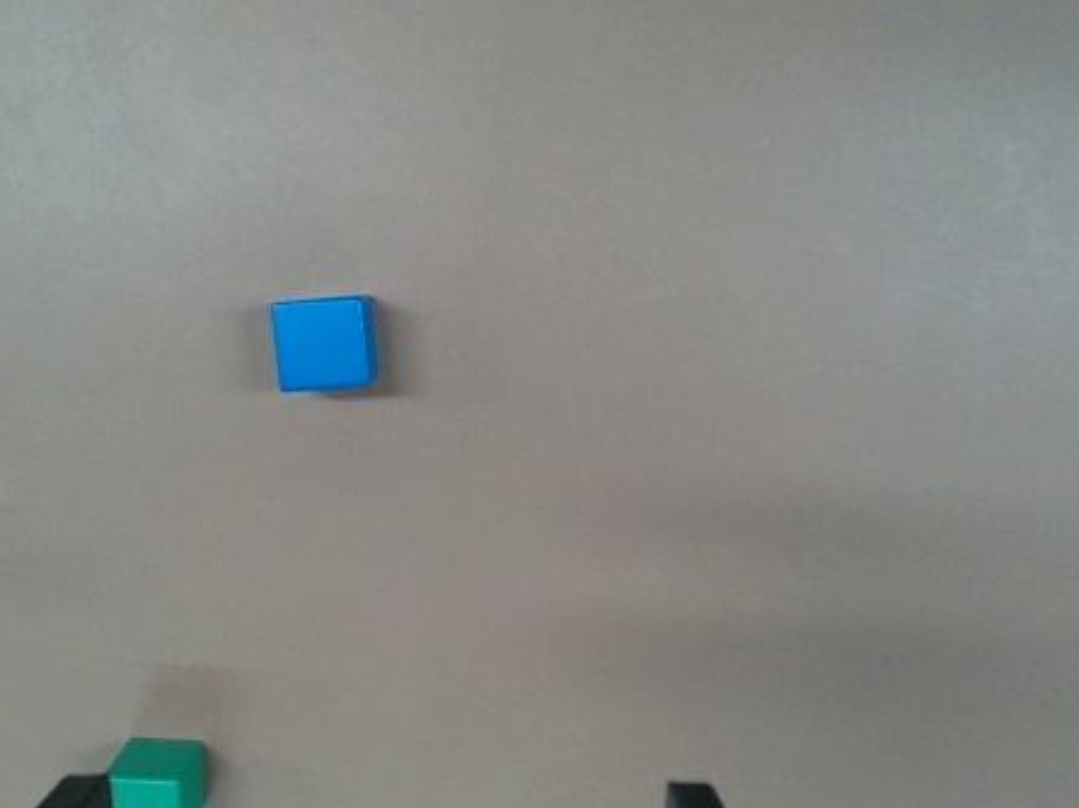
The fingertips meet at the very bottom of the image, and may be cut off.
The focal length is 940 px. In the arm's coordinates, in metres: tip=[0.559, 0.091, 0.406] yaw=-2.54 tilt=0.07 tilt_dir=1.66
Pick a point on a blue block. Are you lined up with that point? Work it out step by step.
Blue block: at (327, 347)
Where the gripper would land: (459, 444)
Gap right in the picture ≈ -0.070 m
Gap up in the picture ≈ 0.061 m
Picture right, in the arm's axes = (cos(yaw), sin(yaw)) = (cos(-2.54), sin(-2.54)) = (-0.824, -0.566)
Picture up, in the arm's axes = (-sin(yaw), cos(yaw)) = (0.566, -0.824)
Move = gap right × picture right + gap up × picture up = -0.070 × (-0.824, -0.566) + 0.061 × (0.566, -0.824) = (0.092, -0.011) m
Target = tip + move = (0.559, 0.091) + (0.092, -0.011) = (0.651, 0.080) m
Length of the move = √(0.092² + (-0.011)²) = 0.093 m
Lined up (within 0.02 m)? 0.093 ≥ 0.02, so no
